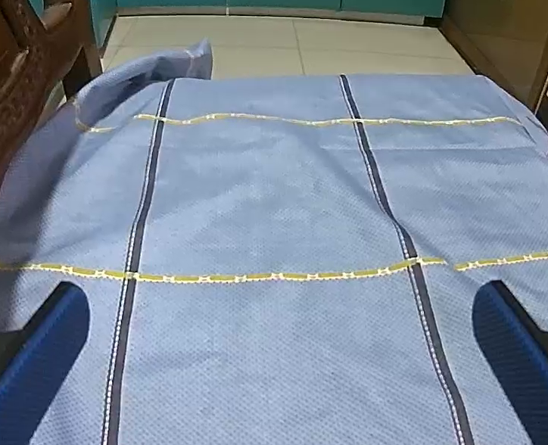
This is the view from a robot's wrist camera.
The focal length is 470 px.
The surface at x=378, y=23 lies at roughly 162 cm from the camera.
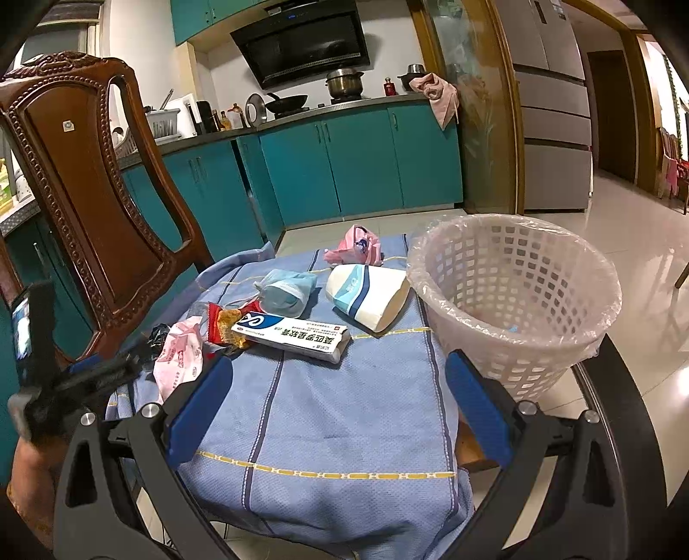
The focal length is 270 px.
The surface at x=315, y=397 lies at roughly 22 cm from the camera.
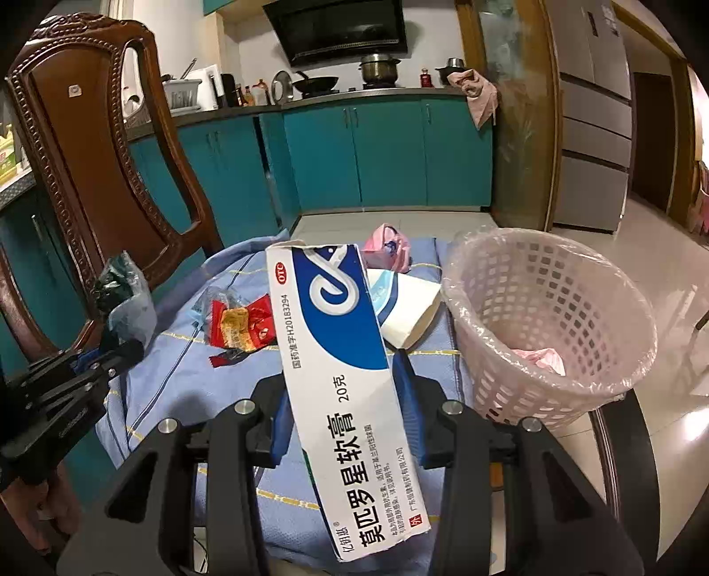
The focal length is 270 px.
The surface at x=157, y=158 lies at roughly 60 cm from the camera.
